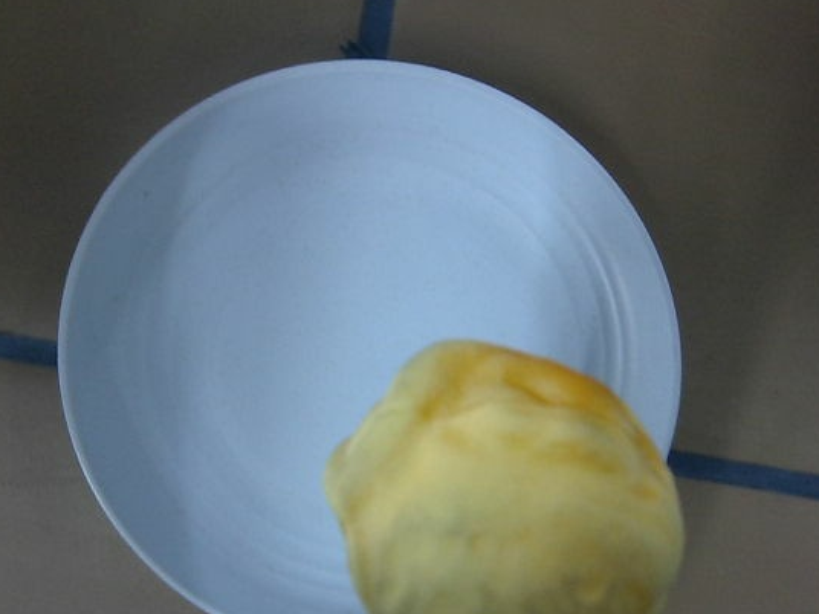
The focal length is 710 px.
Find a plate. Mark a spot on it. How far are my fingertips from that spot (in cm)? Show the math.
Where the fingertips would meet: pixel (478, 604), depth ≈ 16.0 cm
Plate: pixel (336, 217), depth ≈ 24.1 cm
Forward = object depth - fingertip depth = 24.1 - 16.0 = 8.1 cm
Right of the fingertips ≈ -4.2 cm
Down from the fingertips ≈ -10.2 cm
Straight-line distance = √(forward² + right² + down²) = √(8.1² + (-4.2)² + (-10.2)²) = 13.7 cm
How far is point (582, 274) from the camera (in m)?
0.239
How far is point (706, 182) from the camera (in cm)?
24.2
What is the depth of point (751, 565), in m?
0.278
